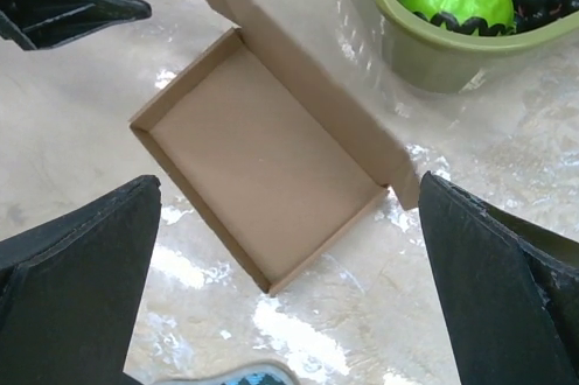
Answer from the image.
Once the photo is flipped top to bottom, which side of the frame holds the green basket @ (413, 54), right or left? Right
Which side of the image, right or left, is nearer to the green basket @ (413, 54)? Right
